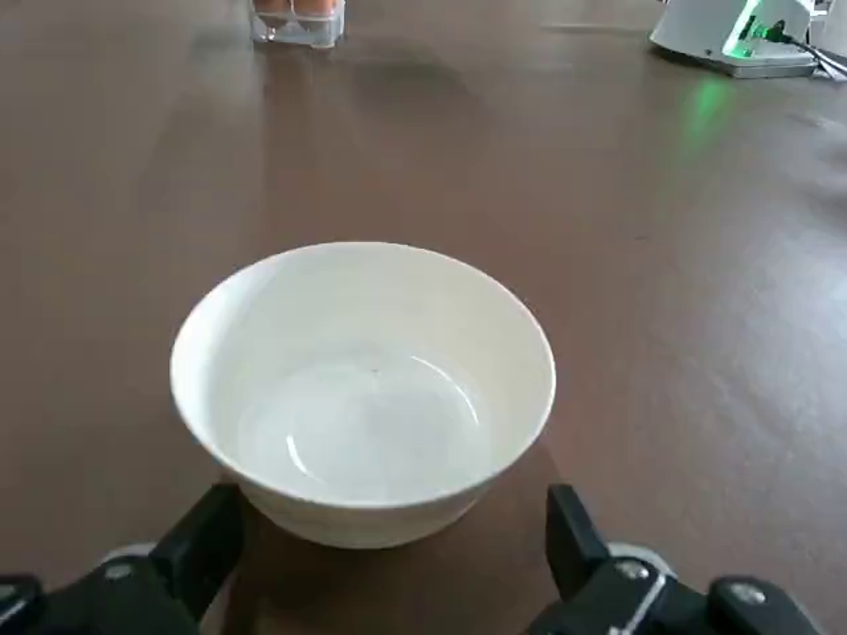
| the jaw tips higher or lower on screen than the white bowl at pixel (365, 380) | lower |
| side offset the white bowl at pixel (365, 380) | left by 0.017 metres |
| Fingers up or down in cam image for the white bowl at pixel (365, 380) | up |
